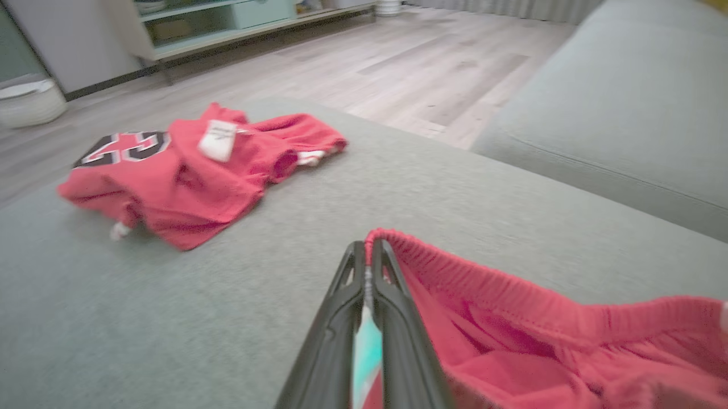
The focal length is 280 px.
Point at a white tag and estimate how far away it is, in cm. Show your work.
Location: (218, 140)
Edge pixels: (203, 136), (233, 144)
Size in the image = sqrt((233 - 203)^2 + (144 - 136)^2) = 31 px
True size: about 2.7 cm
Depth = focal length * true size / size in the image = 280 * 2.7 / 31 = 24.4 cm
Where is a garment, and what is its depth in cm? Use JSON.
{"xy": [145, 178], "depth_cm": 20.2}
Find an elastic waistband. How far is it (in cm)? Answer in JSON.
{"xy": [587, 325], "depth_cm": 13.9}
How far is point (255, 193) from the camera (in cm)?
23.5
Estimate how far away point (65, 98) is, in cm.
149.1
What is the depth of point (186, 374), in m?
0.152
